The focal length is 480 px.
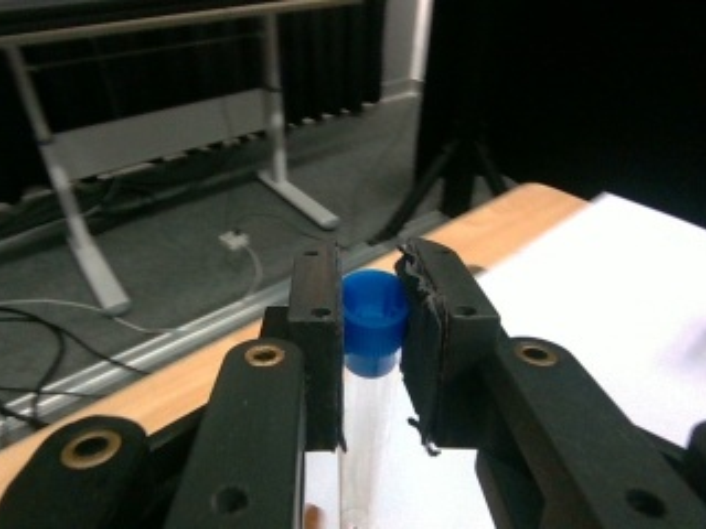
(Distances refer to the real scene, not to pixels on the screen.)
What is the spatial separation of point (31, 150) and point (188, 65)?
0.669 meters

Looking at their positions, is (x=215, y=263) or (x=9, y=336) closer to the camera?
(x=9, y=336)

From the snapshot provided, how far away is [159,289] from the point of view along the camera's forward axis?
1389 millimetres

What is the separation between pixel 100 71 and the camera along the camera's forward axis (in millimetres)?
1620

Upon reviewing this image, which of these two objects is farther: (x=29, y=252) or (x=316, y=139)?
(x=316, y=139)

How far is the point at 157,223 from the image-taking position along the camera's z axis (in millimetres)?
1685

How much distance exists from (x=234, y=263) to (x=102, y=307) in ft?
1.328

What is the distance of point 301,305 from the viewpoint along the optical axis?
7.9 centimetres

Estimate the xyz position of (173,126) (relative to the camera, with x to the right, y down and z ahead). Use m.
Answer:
(-0.592, -0.454, 1.537)

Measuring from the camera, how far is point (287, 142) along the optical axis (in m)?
2.270

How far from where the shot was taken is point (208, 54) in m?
1.831

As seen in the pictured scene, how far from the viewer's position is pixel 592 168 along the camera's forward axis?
1177 millimetres

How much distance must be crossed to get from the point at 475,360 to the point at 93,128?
62.50 inches

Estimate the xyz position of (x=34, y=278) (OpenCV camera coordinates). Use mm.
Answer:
(-989, 45, 1418)

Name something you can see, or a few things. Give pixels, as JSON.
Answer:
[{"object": "blue-capped tube", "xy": [371, 320]}]

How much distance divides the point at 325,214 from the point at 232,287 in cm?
43.9

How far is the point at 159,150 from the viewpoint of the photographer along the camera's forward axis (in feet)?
5.088

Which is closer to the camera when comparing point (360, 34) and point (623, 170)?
point (623, 170)
